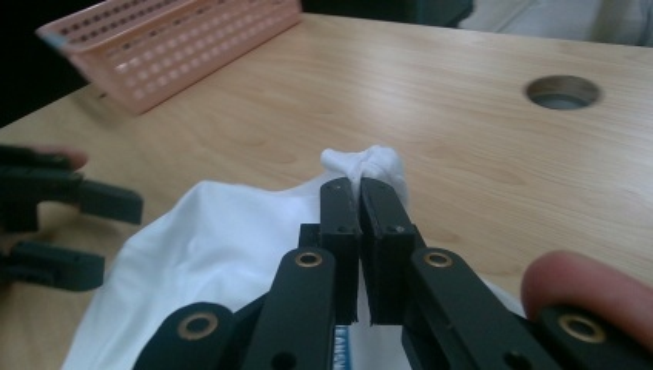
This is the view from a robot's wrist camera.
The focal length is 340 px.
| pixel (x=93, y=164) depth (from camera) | 0.329 m. |
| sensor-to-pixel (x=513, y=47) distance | 0.309 m. |
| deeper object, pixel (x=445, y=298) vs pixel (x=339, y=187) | Pixel (x=339, y=187). |
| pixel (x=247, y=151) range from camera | 0.284 m. |
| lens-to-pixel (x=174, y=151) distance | 0.311 m. |
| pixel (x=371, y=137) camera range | 0.260 m. |
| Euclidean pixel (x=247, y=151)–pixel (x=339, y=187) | 0.195 m. |
